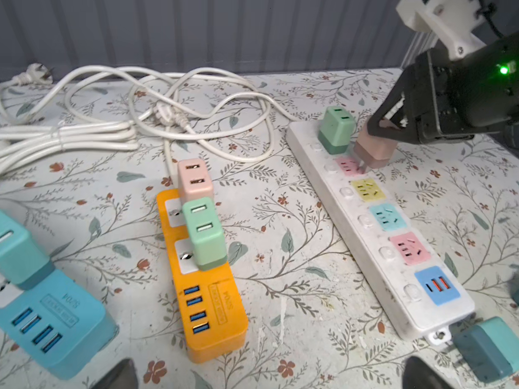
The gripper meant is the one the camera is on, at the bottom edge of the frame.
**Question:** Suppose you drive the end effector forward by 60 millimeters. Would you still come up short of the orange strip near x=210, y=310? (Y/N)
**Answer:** Y.

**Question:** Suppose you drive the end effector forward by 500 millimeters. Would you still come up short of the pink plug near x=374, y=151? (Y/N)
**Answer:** N.

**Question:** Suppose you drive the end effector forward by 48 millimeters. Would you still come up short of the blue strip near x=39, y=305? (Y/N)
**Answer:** Y.

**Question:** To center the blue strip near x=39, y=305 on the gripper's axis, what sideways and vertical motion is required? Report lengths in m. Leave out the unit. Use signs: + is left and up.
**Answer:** [0.168, -0.064]

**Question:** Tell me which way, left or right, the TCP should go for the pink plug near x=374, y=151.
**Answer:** right

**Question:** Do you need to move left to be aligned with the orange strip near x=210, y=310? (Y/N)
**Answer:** Y.

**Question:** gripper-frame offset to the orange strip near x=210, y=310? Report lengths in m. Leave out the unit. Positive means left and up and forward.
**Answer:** [0.045, -0.081, 0.111]

